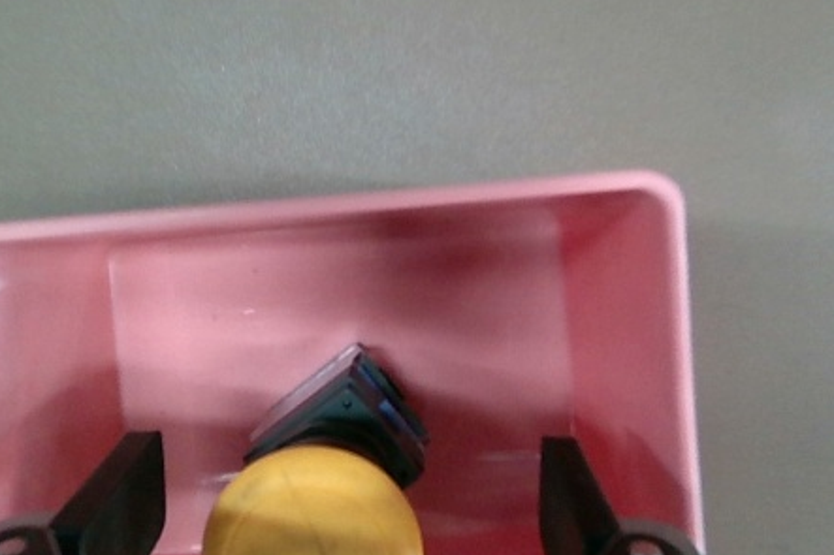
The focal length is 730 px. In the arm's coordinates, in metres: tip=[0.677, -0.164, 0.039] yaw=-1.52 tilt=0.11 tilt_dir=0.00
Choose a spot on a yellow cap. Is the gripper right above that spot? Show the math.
Yellow cap: pixel (311, 537)
Spot straight below the gripper: (357, 461)
Error right in the image ≈ -0.006 m
Error up in the image ≈ 0.001 m
Image right, in the arm's axes = (cos(yaw), sin(yaw)) = (cos(-1.52), sin(-1.52)) = (0.051, -0.999)
Image up, in the arm's axes = (-sin(yaw), cos(yaw)) = (0.999, 0.051)
Move = error right × image right + error up × image up = -0.006 × (0.051, -0.999) + 0.001 × (0.999, 0.051) = (0.001, 0.006) m
New position = tip + move = (0.677, -0.164) + (0.001, 0.006) = (0.678, -0.158) m
Distance to move = √(0.001² + 0.006²) = 0.006 m
Lined up (within 0.02 m)? 0.006 < 0.02, so yes
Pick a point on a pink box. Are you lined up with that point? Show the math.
Pink box: pixel (524, 307)
Spot straight below the gripper: (357, 461)
Error right in the image ≈ 0.044 m
Error up in the image ≈ 0.028 m
Image right, in the arm's axes = (cos(yaw), sin(yaw)) = (cos(-1.52), sin(-1.52)) = (0.051, -0.999)
Image up, in the arm's axes = (-sin(yaw), cos(yaw)) = (0.999, 0.051)
Move = error right × image right + error up × image up = 0.044 × (0.051, -0.999) + 0.028 × (0.999, 0.051) = (0.030, -0.043) m
New position = tip + move = (0.677, -0.164) + (0.030, -0.043) = (0.707, -0.207) m
Distance to move = √(0.030² + (-0.043)²) = 0.052 m
Lined up (within 0.02 m)? 0.052 ≥ 0.02, so no
